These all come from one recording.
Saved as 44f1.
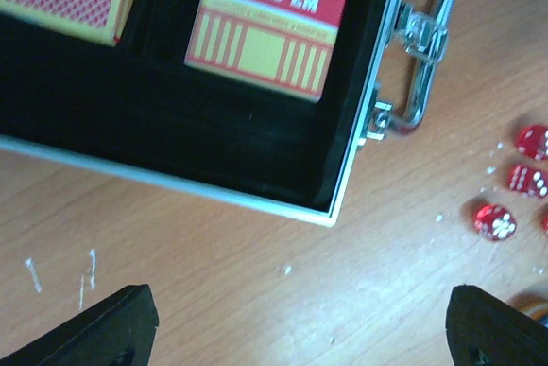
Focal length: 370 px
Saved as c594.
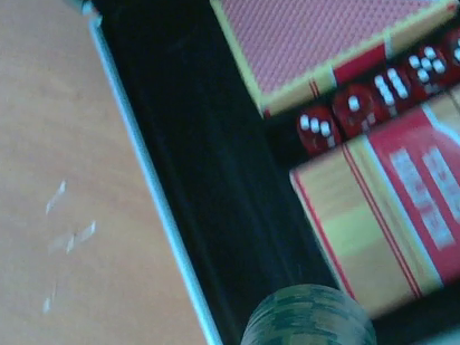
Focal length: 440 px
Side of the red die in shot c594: right.
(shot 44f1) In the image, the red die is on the right.
